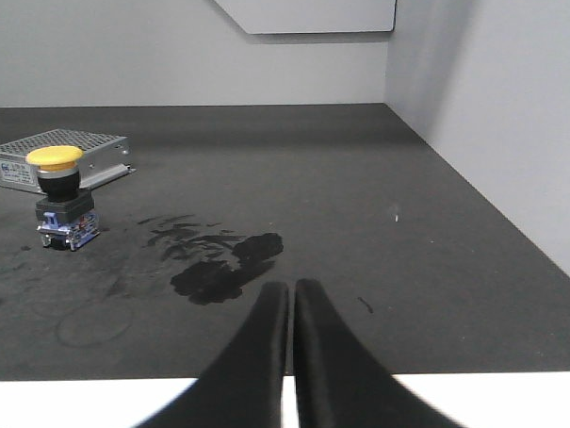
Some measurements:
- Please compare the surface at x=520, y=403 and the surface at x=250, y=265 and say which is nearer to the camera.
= surface at x=520, y=403
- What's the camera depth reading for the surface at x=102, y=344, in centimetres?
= 27.2
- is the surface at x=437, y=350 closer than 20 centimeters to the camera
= No.
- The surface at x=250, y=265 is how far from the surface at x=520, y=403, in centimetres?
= 19.8
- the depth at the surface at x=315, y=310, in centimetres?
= 10.0
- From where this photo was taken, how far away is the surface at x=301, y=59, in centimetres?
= 87.3
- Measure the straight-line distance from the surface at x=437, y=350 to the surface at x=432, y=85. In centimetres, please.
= 44.2
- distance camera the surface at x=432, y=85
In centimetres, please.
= 61.3
